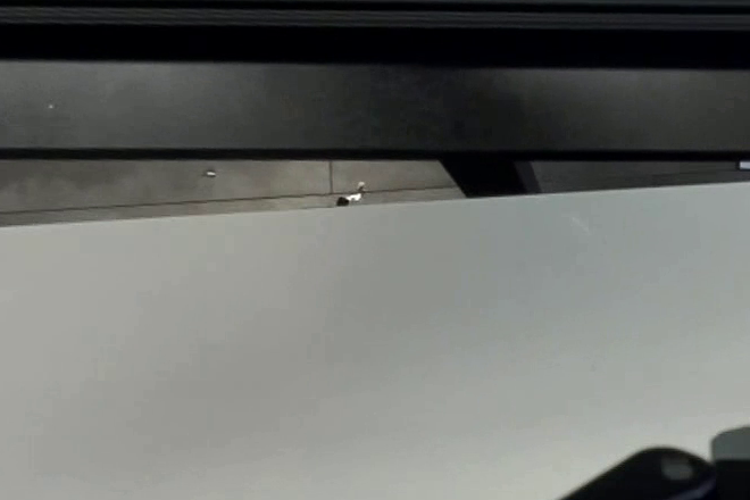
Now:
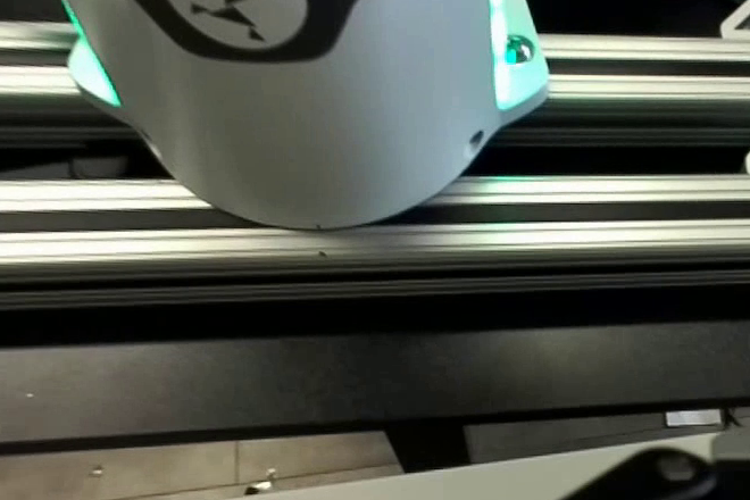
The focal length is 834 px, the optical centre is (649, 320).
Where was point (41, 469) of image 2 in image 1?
[162, 168]
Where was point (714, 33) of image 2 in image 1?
out of view
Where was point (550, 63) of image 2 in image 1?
out of view
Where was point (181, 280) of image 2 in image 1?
[166, 1]
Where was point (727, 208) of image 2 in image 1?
out of view
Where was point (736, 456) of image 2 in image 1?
on the gripper
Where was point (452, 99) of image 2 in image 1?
out of view
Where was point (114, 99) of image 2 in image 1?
out of view
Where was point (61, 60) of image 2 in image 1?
out of view
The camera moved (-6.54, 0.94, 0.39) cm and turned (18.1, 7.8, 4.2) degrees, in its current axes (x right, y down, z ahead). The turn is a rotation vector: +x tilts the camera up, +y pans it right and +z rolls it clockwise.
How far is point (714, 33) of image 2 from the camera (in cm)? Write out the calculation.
In image 1: out of view, so can't triangulate
Depth by eye ≈ 45.0 cm
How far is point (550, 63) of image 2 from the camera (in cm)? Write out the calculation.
In image 1: out of view, so can't triangulate
Depth by eye ≈ 38.0 cm
